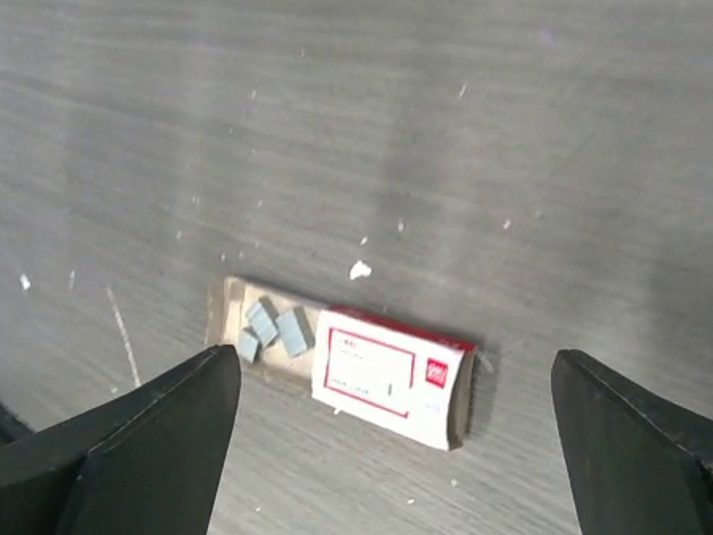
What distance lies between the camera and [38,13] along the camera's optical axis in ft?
1.290

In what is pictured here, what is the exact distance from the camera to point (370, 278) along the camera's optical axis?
0.838 ft

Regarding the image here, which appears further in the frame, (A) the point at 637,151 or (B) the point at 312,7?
(B) the point at 312,7

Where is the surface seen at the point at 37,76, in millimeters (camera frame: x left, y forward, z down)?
(196, 401, -117)

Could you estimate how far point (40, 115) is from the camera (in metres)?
0.402

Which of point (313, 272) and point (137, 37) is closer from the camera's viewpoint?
point (313, 272)

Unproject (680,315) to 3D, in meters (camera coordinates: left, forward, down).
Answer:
(-0.100, 0.184, 0.015)

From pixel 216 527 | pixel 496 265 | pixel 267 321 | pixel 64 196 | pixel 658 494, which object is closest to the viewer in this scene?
pixel 658 494

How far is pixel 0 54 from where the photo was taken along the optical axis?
42.6cm

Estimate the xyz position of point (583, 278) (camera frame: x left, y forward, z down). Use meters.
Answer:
(-0.075, 0.202, 0.004)

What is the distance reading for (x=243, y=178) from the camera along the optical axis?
296 millimetres

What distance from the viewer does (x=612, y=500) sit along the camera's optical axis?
0.106m

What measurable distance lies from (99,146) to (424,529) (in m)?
0.272

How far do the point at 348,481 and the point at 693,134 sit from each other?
0.630ft

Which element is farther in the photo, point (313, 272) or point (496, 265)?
point (313, 272)

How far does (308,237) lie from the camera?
274 millimetres

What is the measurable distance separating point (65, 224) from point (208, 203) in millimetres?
132

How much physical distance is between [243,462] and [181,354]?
6.6 cm

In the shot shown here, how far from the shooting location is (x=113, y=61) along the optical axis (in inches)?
13.83

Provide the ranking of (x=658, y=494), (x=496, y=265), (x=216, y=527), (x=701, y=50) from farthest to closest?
(x=216, y=527), (x=496, y=265), (x=701, y=50), (x=658, y=494)

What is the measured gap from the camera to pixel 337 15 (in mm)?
257

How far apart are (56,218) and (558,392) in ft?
1.152

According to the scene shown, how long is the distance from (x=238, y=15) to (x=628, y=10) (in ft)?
0.572
